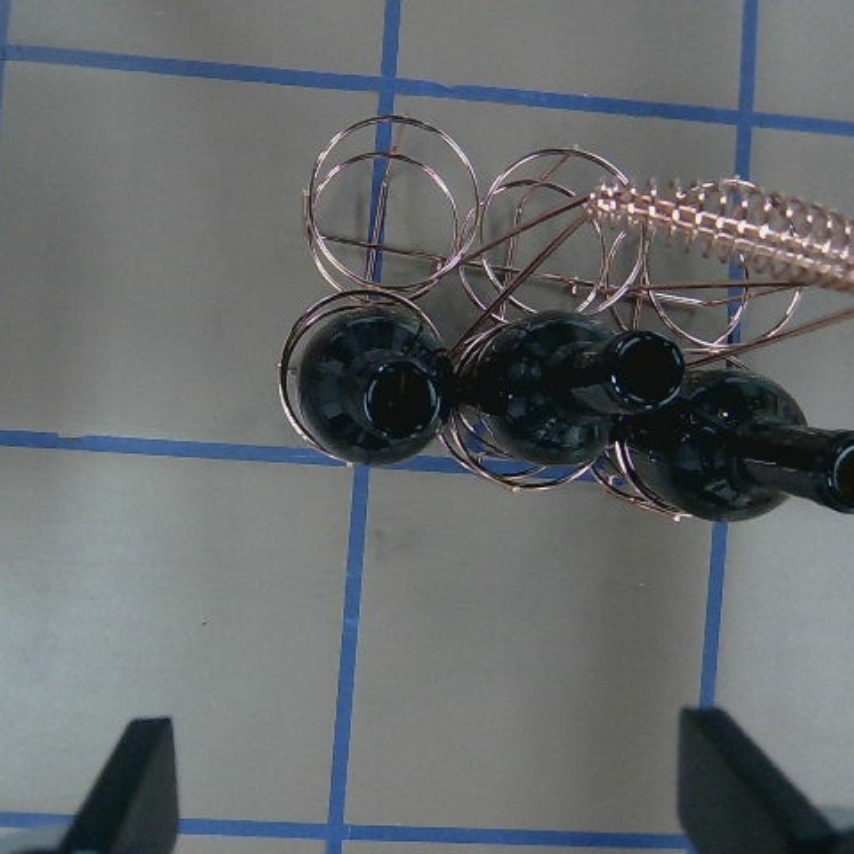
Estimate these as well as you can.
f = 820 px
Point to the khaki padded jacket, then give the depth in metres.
not in view

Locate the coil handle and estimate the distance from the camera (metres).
(755, 233), 0.208 meters

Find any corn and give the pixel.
not in frame

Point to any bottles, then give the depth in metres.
(568, 381), 0.328 meters

